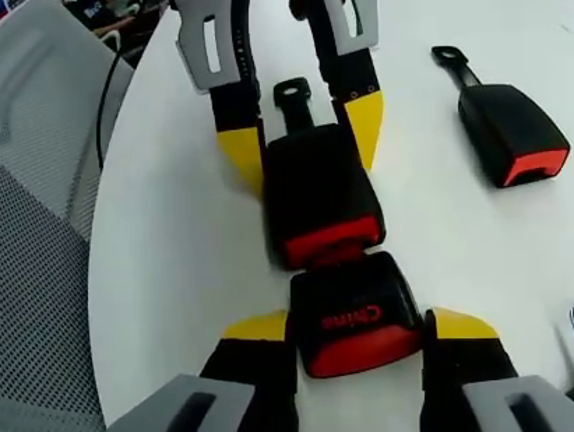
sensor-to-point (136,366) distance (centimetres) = 14.2
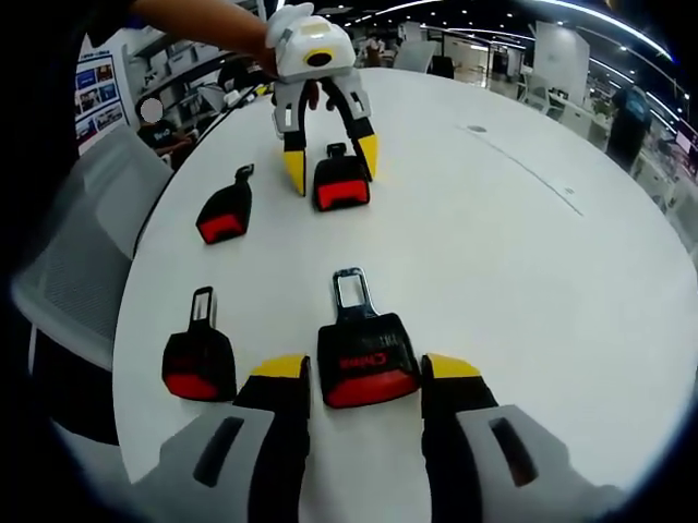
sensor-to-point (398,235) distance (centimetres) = 19.1
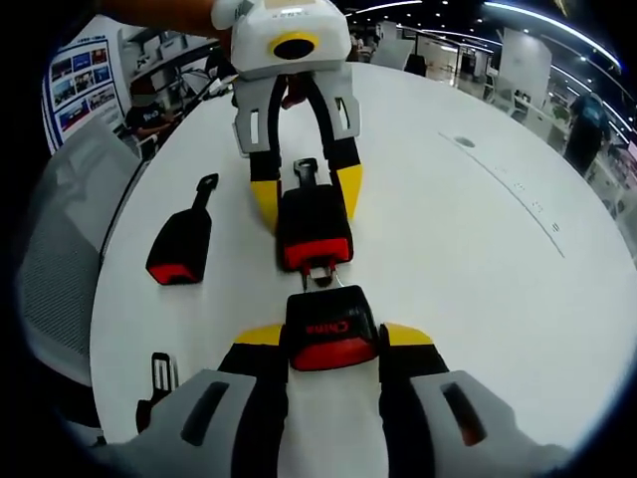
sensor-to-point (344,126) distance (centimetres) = 15.4
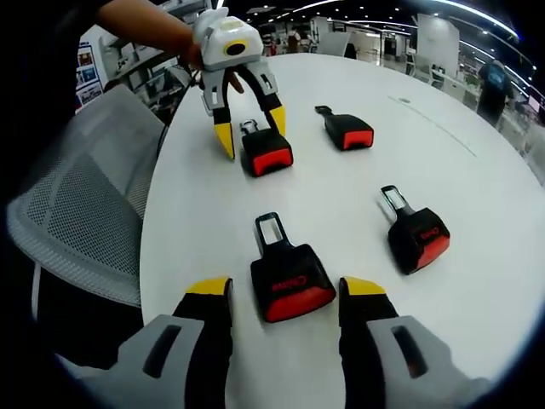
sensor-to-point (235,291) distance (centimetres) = 12.9
